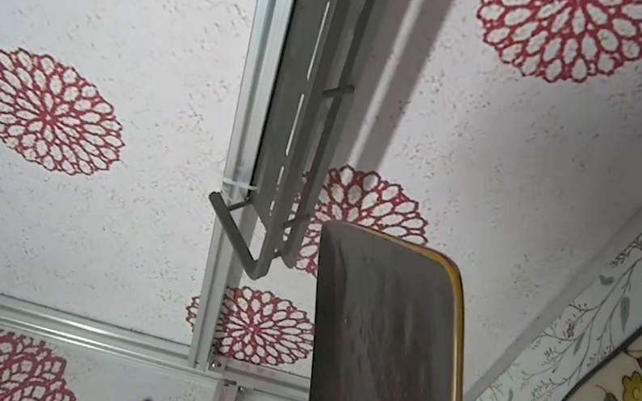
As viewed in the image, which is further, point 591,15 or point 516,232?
point 516,232

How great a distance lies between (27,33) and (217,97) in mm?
194

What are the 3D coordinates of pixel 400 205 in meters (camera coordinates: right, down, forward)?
(0.096, 0.003, 0.642)

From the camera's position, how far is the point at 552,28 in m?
0.457

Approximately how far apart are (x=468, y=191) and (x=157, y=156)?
0.360 metres

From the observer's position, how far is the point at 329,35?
345 mm

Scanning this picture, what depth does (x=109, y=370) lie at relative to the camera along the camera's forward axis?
0.920 m

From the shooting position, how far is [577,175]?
0.566 m

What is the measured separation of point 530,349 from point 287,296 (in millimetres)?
335

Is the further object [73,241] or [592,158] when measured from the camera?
[73,241]

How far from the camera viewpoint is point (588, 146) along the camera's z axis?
54.0 cm

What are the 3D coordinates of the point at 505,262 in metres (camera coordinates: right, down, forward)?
(0.234, 0.070, 0.678)

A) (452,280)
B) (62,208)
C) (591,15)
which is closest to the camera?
(452,280)

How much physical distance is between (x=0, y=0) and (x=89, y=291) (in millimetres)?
465

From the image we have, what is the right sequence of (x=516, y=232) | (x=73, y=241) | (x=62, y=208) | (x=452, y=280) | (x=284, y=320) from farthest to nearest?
(x=284, y=320) > (x=73, y=241) > (x=62, y=208) > (x=516, y=232) > (x=452, y=280)

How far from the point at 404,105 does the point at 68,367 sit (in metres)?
0.686

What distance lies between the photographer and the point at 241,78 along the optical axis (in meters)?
0.547

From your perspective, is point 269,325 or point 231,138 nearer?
point 231,138

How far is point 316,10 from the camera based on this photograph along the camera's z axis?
0.420 m

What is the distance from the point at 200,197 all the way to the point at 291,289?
7.73 inches

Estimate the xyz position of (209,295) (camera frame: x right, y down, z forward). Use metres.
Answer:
(-0.147, 0.116, 0.762)

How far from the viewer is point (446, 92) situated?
522 millimetres

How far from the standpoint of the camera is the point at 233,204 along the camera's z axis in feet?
2.014
